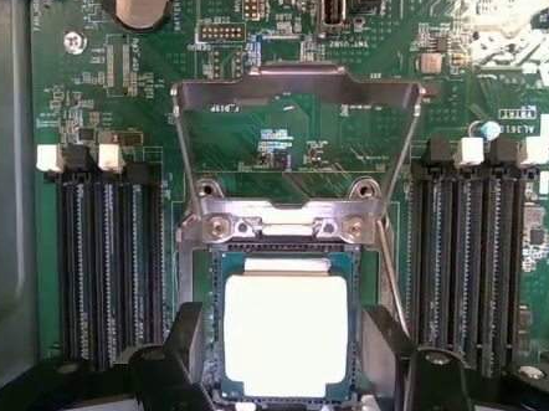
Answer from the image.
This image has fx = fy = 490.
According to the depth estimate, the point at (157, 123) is 169mm from the camera.
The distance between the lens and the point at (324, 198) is 173mm.
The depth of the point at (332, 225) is 169mm.
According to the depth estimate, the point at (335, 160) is 172mm from the camera.
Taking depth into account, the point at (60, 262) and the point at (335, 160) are 103mm apart.
